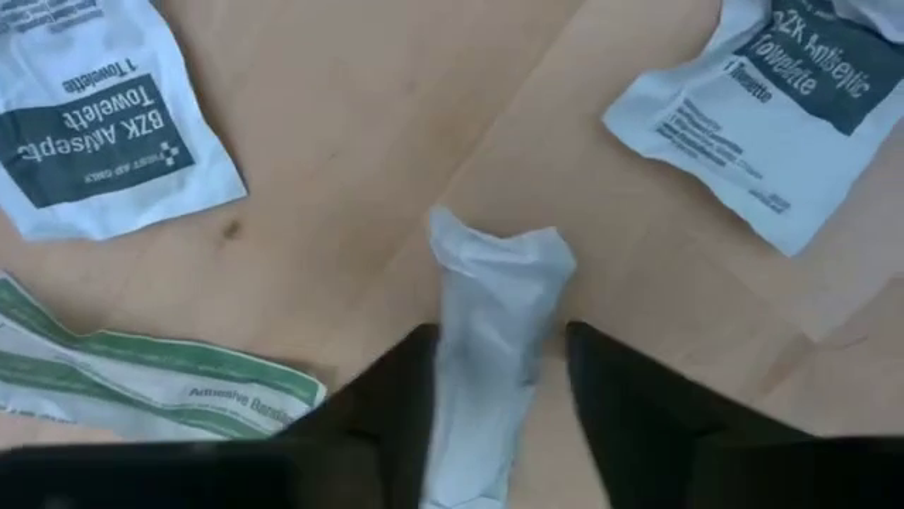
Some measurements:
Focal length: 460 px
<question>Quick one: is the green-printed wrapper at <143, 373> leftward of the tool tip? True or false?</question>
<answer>True.</answer>
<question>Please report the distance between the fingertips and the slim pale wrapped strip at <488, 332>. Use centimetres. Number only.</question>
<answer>0.9</answer>
